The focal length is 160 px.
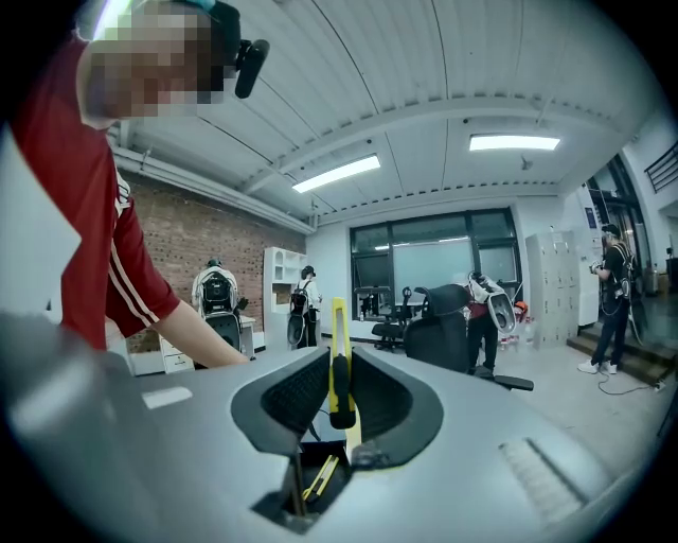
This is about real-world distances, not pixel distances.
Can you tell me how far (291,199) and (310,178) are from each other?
1.283m

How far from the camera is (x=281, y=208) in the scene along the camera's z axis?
10.683 feet

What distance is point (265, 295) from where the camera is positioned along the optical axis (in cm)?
277.2

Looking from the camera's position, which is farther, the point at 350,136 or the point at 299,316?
the point at 299,316

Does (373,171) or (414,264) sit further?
(414,264)

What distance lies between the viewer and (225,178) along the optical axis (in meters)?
2.031

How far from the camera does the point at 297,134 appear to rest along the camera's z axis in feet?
4.861

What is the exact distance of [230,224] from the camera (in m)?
2.311

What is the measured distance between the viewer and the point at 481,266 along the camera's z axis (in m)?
2.511

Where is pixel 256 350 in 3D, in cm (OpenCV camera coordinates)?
(-156.2, 148.3, 253.4)

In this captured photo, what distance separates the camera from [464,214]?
273.1 cm

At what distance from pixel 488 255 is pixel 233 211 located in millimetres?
4786

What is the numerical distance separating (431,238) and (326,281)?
2.501m

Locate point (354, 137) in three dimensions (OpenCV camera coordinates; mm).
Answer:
(126, -1387, 1394)

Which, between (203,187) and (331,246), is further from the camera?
(331,246)

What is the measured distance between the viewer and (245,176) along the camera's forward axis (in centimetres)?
208.9

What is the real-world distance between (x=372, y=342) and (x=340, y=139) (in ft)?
10.922

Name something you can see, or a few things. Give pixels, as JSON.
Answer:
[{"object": "yellow utility knife", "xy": [337, 349]}]
